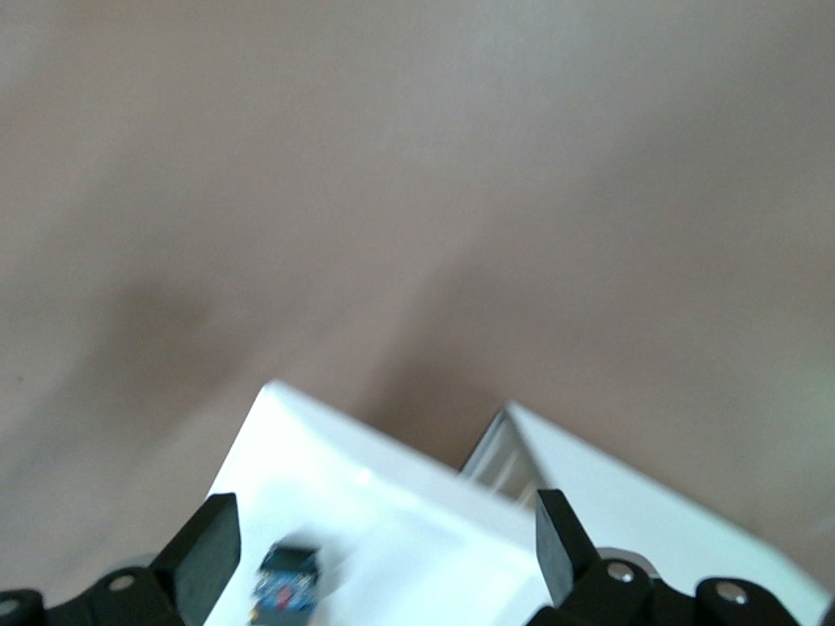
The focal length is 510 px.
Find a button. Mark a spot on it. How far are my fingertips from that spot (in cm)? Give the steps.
Where the fingertips would meet: at (387, 498), depth ≈ 16.4 cm
Button: at (288, 579), depth ≈ 31.8 cm
Ahead = object depth − fingertip depth = 31.8 − 16.4 = 15.4 cm
Right of the fingertips ≈ -7.3 cm
Down from the fingertips ≈ 10.8 cm
Total distance = √(ahead² + right² + down²) = √(15.4² + (-7.3)² + 10.8²) = 20.2 cm
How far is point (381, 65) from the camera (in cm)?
47.2
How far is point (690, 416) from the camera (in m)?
0.54
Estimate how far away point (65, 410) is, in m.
0.53
